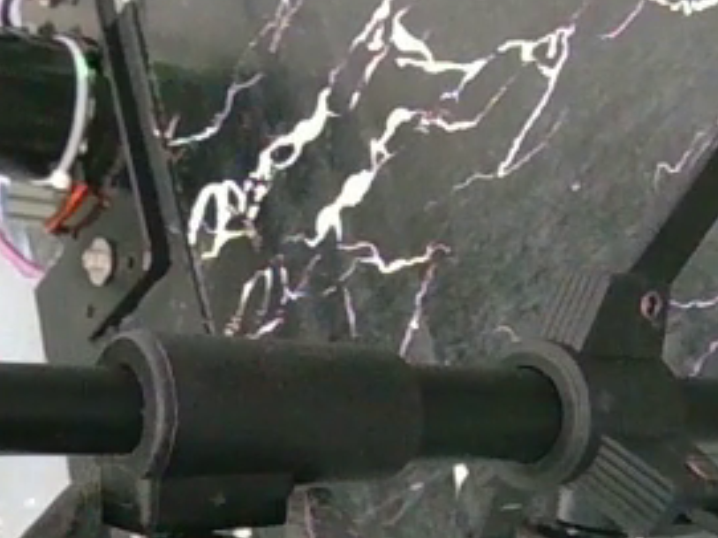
The spot at (608, 41) appears at a camera distance of 11.4 in.
The camera's distance to the spot at (388, 173) is greater than its distance to the spot at (584, 104) by 2.2 in.
The spot at (584, 104) and the spot at (573, 178) sit about 0.7 in from each other.
The spot at (528, 136) is at a depth of 12.0 in.
The distance separating the spot at (528, 136) and the spot at (316, 428) is roughly 7.2 in.
The distance between the lens and the spot at (316, 428) is 5.4 in.
